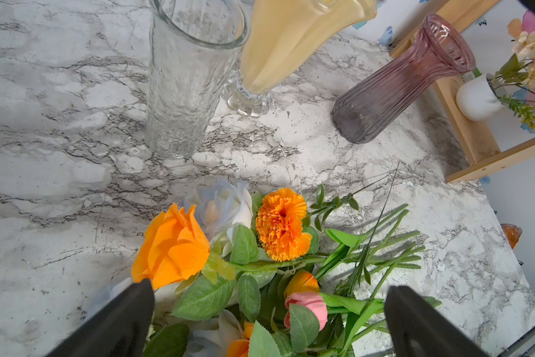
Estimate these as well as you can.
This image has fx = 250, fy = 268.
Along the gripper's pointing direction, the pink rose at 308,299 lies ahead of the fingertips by 9 centimetres.
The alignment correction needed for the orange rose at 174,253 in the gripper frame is 7 centimetres left and 7 centimetres down.
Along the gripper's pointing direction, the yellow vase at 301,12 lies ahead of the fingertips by 20 centimetres.
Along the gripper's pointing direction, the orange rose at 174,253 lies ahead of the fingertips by 8 centimetres.
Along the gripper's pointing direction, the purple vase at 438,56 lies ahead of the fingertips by 28 centimetres.
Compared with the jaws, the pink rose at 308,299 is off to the right.
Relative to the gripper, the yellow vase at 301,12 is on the right.
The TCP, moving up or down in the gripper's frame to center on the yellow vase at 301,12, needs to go 9 centimetres up.
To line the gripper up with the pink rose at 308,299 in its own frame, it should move 4 centimetres right and 14 centimetres down.
